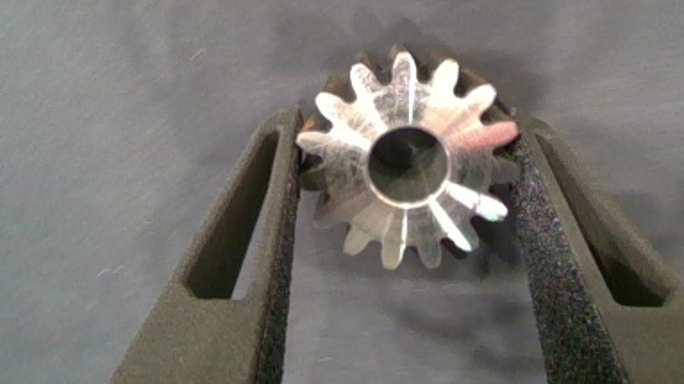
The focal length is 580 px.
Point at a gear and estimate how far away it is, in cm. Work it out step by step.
Location: (408, 166)
Edge pixels: (389, 268), (416, 65)
Span in the image = sqrt((416 - 389)^2 + (268 - 65)^2) = 205 px
True span: about 4.1 cm
Depth = focal length * true span / span in the image = 580 * 4.1 / 205 = 11.6 cm
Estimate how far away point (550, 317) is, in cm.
9.4
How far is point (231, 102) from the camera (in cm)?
13.3
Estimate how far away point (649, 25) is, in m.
0.126
